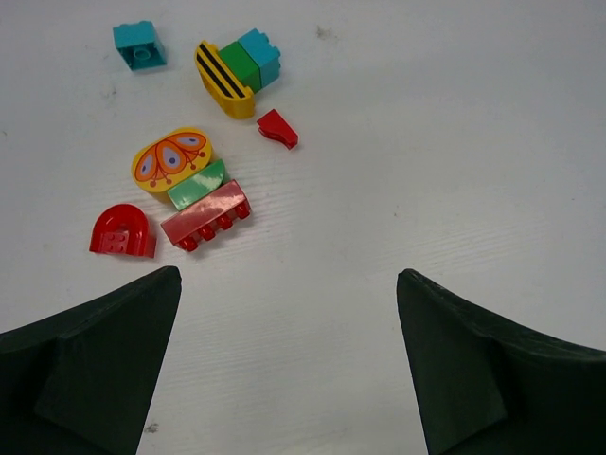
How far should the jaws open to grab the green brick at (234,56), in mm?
It's about 19 millimetres across.
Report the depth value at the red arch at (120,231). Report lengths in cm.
That's 28.2 centimetres.
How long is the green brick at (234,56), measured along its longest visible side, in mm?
41 millimetres end to end.
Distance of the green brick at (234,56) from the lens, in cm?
Somewhere near 29.3 centimetres.
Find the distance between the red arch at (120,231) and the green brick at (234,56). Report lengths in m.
approx 0.164 metres
